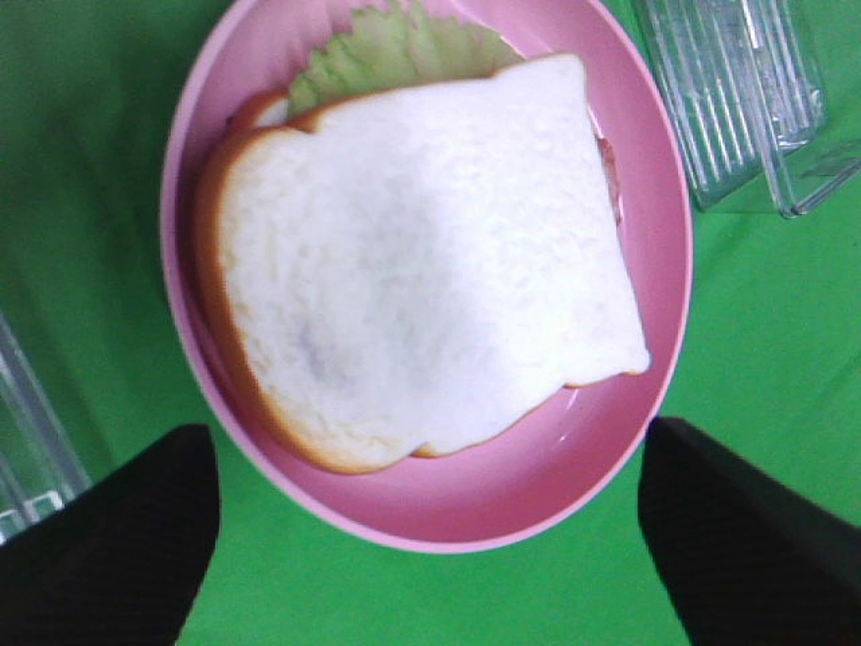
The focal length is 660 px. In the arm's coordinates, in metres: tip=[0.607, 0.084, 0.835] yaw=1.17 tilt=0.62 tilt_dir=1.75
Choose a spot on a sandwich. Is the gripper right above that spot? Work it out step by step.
Sandwich: at (408, 255)
Spot straight below the gripper: (308, 408)
Offset right in the picture ≈ 0.028 m
Offset up in the picture ≈ 0.040 m
Picture right, in the arm's axes = (cos(yaw), sin(yaw)) = (cos(1.17), sin(1.17)) = (0.390, 0.921)
Picture up, in the arm's axes = (-sin(yaw), cos(yaw)) = (-0.921, 0.390)
Move = offset right · picture right + offset up · picture up = 0.028 · (0.390, 0.921) + 0.040 · (-0.921, 0.390) = (-0.026, 0.041) m
Goal = tip + move = (0.607, 0.084) + (-0.026, 0.041) = (0.581, 0.125) m
Length of the move = √((-0.026)² + 0.041²) = 0.049 m
Lined up (within 0.02 m)? 0.049 ≥ 0.02, so no
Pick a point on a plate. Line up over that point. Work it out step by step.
Plate: at (486, 497)
Spot straight below the gripper: (308, 408)
Offset right in the picture ≈ 0.083 m
Offset up in the picture ≈ -0.046 m
Picture right, in the arm's axes = (cos(yaw), sin(yaw)) = (cos(1.17), sin(1.17)) = (0.390, 0.921)
Picture up, in the arm's axes = (-sin(yaw), cos(yaw)) = (-0.921, 0.390)
Move = offset right · picture right + offset up · picture up = 0.083 · (0.390, 0.921) + (-0.046) · (-0.921, 0.390) = (0.075, 0.059) m
Goal = tip + move = (0.607, 0.084) + (0.075, 0.059) = (0.682, 0.143) m
Length of the move = √(0.075² + 0.059²) = 0.095 m
Lined up already (within 0.02 m)? 0.095 ≥ 0.02, so no
